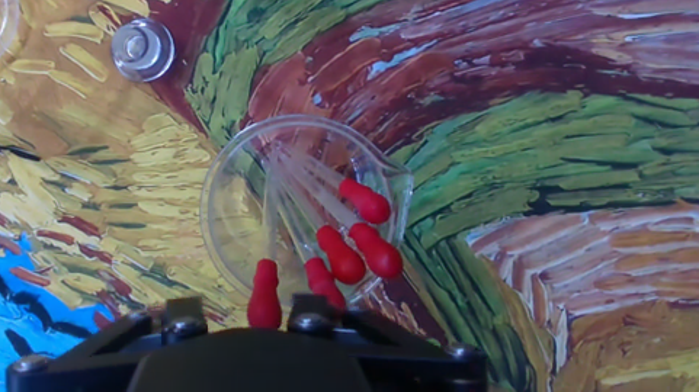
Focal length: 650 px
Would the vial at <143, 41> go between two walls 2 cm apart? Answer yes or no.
no
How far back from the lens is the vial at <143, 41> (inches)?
I'd say 15.2 in.
